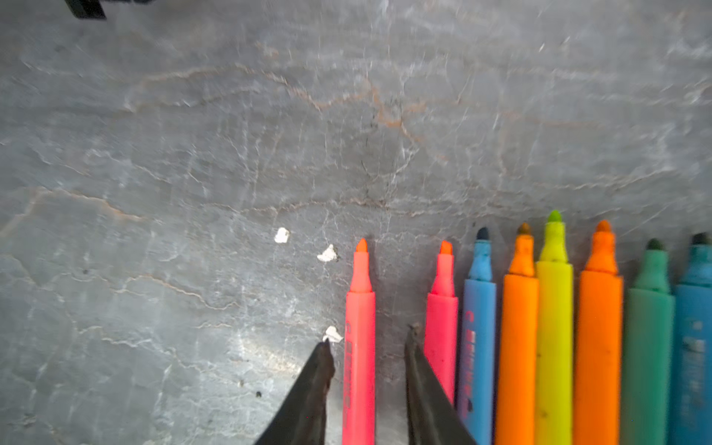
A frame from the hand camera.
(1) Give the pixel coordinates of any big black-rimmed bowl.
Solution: not visible
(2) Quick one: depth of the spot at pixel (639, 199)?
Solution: approx. 137 mm
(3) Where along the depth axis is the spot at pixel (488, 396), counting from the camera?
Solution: approx. 116 mm
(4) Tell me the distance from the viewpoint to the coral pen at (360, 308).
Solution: approx. 123 mm
